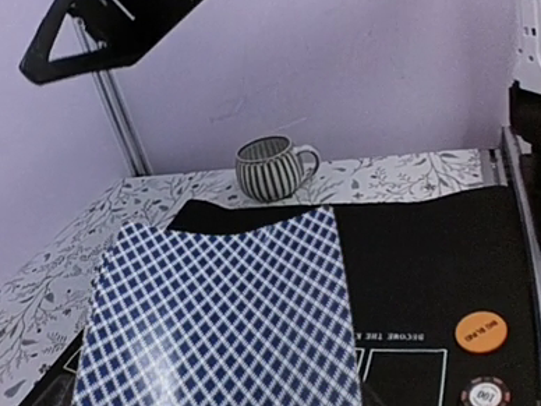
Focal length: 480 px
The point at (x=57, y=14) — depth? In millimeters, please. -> roughly 223 millimeters
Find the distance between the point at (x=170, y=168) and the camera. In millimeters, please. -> roughly 999 millimeters
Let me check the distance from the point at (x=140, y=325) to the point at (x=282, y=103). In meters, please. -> roughly 0.76 meters
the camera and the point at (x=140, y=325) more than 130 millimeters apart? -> nope
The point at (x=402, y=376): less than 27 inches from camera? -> yep
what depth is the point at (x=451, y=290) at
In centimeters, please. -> roughly 46 centimeters
